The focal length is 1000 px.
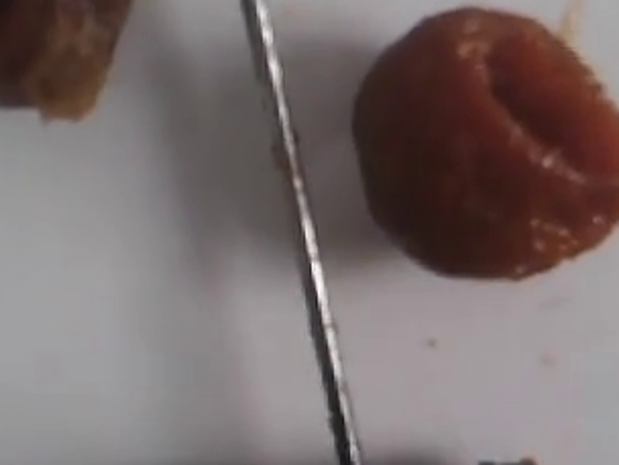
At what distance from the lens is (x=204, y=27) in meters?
0.113

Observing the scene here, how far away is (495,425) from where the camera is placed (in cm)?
12.2

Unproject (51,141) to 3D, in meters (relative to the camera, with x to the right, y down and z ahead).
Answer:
(-0.029, -0.010, 0.114)

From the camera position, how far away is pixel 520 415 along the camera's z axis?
0.121 m

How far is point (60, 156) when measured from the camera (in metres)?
0.114

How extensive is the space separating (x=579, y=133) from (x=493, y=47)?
0.037 ft

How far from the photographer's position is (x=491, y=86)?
0.093 m

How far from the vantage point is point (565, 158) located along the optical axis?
0.306ft

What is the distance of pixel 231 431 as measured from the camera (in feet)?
0.394

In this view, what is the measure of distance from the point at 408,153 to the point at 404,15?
2.2cm

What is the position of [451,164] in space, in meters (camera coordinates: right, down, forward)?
(0.014, -0.007, 0.096)

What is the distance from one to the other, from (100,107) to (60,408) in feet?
0.117

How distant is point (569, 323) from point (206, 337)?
0.044m

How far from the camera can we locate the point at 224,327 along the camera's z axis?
118mm

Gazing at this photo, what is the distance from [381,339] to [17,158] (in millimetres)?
46

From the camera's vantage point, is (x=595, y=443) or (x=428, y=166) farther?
(x=595, y=443)

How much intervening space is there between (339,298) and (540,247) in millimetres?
29

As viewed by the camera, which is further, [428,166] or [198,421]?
[198,421]

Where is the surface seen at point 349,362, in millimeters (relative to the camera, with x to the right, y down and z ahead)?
(5, 16, 119)

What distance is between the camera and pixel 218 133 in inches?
4.51
